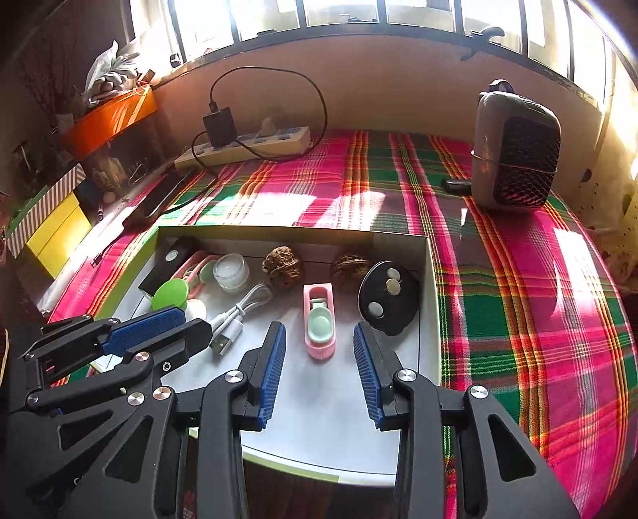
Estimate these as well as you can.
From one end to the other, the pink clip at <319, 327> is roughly 5 cm.
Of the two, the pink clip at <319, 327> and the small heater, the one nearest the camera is the pink clip.
